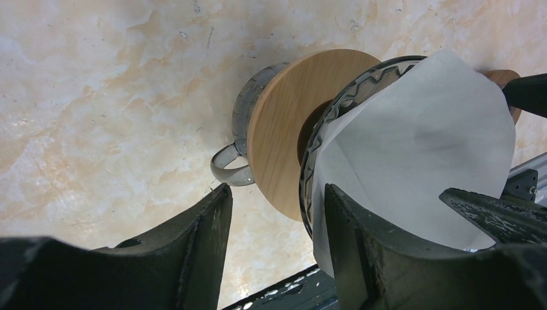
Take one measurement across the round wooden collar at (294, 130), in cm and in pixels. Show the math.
Real size ~ 9.8 cm
Edges: (263, 193), (334, 50)
Size in pixels = sqrt((334 - 263)**2 + (193 - 50)**2) = 160 px
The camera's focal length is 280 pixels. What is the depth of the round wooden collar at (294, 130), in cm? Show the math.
Depth = focal length * real size / size in pixels = 280 * 9.8 / 160 = 17.1 cm
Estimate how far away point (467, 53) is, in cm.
34.6
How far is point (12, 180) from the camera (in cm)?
21.7
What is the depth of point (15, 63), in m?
0.198
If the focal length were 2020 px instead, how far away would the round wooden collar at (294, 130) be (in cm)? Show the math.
Depth = focal length * real size / size in pixels = 2020 * 9.8 / 160 = 123.7 cm
